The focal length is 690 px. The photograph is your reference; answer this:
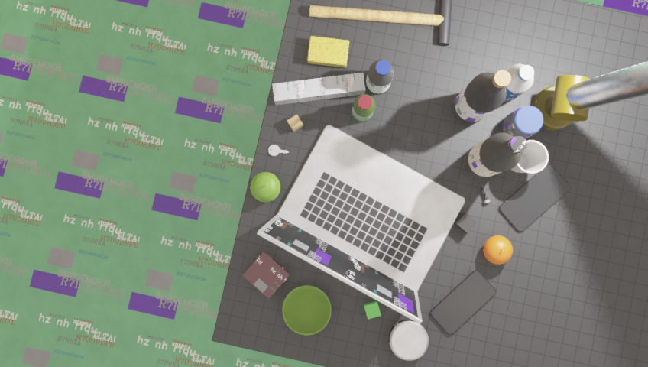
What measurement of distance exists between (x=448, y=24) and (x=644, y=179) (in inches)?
22.16

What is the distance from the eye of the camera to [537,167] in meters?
1.474

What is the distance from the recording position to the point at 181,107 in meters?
2.328

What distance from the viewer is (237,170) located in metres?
2.312

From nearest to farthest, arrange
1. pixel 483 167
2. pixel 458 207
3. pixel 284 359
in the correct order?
pixel 483 167
pixel 458 207
pixel 284 359

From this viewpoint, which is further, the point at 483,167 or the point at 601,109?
the point at 601,109

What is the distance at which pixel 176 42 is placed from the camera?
92.29 inches

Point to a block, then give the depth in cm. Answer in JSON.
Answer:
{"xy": [465, 222], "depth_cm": 150.8}

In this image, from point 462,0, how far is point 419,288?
2.176 ft

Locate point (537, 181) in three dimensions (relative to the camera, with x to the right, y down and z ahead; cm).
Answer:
(47.8, -0.4, 153.8)

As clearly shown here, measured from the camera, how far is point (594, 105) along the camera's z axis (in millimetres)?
1343

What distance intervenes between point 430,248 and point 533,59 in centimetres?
49.3

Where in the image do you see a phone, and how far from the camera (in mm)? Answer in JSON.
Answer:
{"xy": [462, 302], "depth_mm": 1519}

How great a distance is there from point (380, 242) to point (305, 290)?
19.6 centimetres

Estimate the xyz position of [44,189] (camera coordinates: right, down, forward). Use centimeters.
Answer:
(-93.7, 2.2, 230.8)

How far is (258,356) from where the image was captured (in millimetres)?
2267

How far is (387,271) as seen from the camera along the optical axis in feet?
4.989

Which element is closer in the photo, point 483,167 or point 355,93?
point 483,167

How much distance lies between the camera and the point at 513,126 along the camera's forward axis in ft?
4.838
